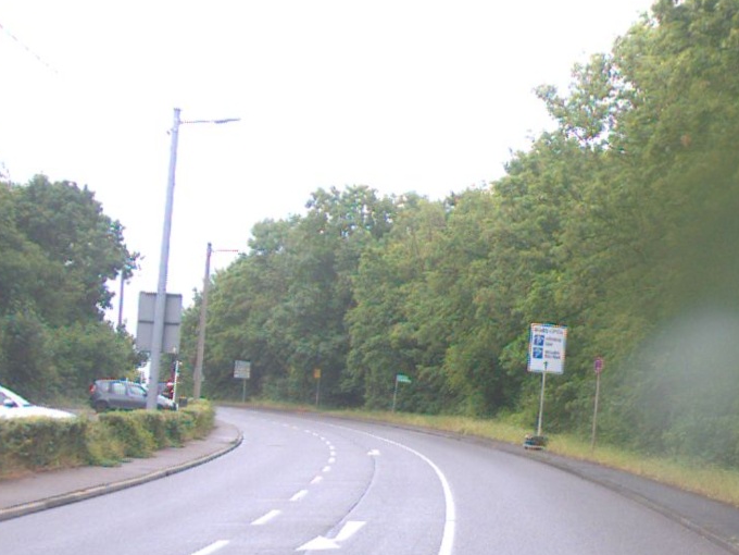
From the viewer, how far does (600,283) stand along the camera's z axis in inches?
2532

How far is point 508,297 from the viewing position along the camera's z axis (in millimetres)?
77401

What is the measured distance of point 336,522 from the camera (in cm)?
2343

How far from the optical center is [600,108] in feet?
219

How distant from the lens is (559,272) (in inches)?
2969

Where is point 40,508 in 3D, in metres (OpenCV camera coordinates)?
(-4.50, 3.06, 24.99)

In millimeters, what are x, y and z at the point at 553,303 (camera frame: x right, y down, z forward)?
(7536, 976, 72094)

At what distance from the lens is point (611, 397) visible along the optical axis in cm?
5923

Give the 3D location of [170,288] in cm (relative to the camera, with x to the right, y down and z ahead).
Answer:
(-550, 35, 5073)

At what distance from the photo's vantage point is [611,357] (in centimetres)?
5887

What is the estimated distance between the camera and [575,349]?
7297 cm

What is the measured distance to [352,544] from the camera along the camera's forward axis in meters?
19.8
